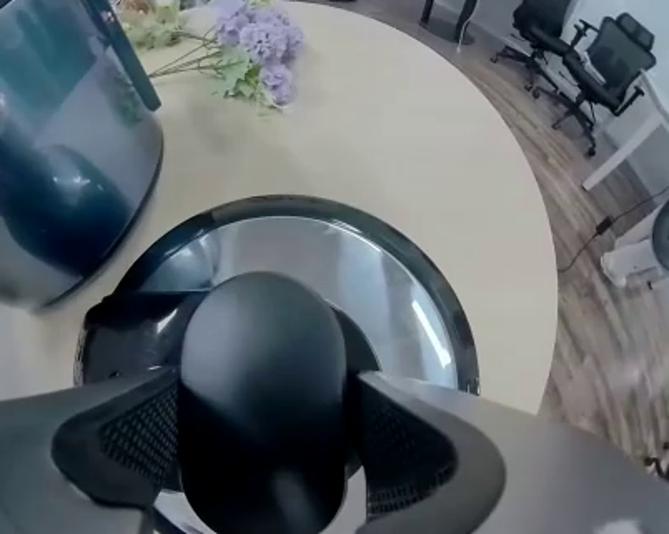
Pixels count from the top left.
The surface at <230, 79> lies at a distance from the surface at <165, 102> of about 0.10m.
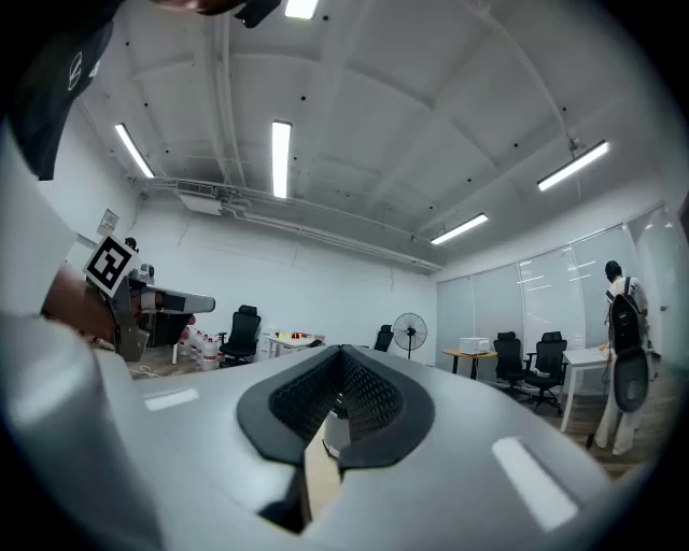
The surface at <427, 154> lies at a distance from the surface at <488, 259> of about 2.70m.
